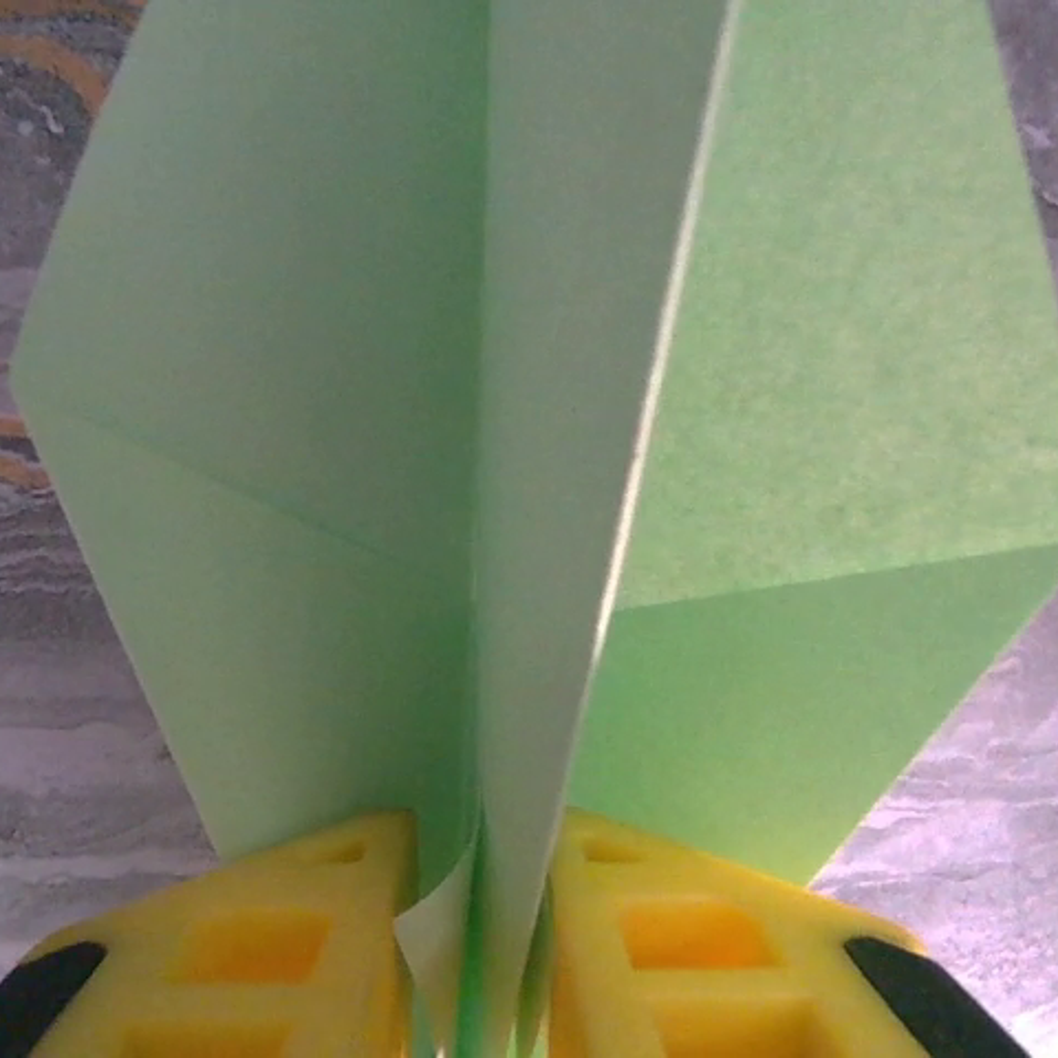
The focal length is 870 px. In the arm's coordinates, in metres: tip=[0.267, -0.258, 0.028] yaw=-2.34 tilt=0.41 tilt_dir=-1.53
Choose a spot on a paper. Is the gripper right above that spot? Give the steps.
Paper: at (419, 309)
Where the gripper would land: (438, 800)
Offset right in the picture ≈ -0.006 m
Offset up in the picture ≈ 0.057 m
Picture right, in the arm's axes = (cos(yaw), sin(yaw)) = (cos(-2.34), sin(-2.34)) = (-0.696, -0.718)
Picture up, in the arm's axes = (-sin(yaw), cos(yaw)) = (0.718, -0.696)
Move = offset right × picture right + offset up × picture up = -0.006 × (-0.696, -0.718) + 0.057 × (0.718, -0.696) = (0.045, -0.035) m
Target = tip + move = (0.267, -0.258) + (0.045, -0.035) = (0.312, -0.293) m
Length of the move = √(0.045² + (-0.035)²) = 0.057 m
Lined up (within 0.02 m)? 0.057 ≥ 0.02, so no
